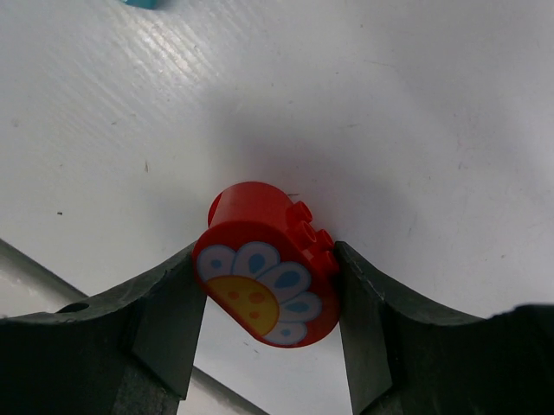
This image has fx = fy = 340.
* **the red round lego at <264, 260> distance from lens (cm):** 11.7
* **the surface at <370, 102> camera distance (cm):** 12.2
* **the surface at <531, 61> depth (cm):** 11.5
* **nearest pick (the surface at <512, 270>, the surface at <400, 114>):** surface at <400, 114>
* **the surface at <210, 45> depth (cm):** 11.4
* **3D distance between the surface at <78, 25> and the red round lego at <264, 260> (cm):** 10.0
* **the surface at <390, 30> → the surface at <512, 270> length (cm):** 12.1
* **measured depth of the surface at <78, 25> (cm):** 11.2
